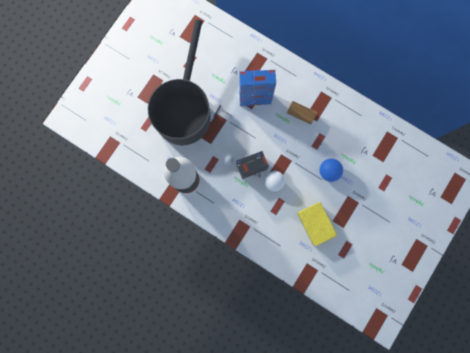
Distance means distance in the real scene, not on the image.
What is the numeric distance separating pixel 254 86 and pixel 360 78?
924 mm

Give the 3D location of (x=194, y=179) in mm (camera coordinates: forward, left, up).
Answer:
(1087, 101, -7)

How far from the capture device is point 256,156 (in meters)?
1.185

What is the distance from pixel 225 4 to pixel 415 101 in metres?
0.944

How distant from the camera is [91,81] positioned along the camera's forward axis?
128.4 centimetres

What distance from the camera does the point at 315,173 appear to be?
1.243 meters

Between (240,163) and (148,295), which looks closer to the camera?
(240,163)

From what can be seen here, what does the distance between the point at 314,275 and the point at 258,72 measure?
22.67 inches

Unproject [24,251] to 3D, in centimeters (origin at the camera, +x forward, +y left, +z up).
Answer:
(190.7, 93.3, -33.1)

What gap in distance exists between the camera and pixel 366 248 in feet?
3.979

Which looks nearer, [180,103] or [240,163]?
[240,163]

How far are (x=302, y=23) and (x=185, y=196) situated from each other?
94.1 cm

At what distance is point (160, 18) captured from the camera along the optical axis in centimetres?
131.1

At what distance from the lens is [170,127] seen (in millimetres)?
1259

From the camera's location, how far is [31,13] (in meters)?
2.063

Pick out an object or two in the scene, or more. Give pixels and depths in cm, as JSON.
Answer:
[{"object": "ball", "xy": [275, 181], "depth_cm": 118.3}]

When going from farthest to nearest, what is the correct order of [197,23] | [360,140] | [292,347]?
[292,347] → [360,140] → [197,23]

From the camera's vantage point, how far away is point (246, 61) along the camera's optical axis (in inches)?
50.82
